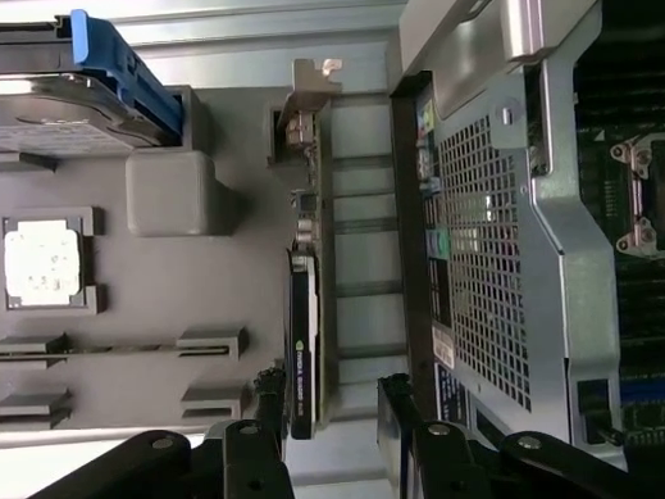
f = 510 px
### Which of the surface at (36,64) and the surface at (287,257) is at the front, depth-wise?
surface at (36,64)

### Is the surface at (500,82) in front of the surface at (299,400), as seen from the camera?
Yes.

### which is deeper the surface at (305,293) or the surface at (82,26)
surface at (305,293)

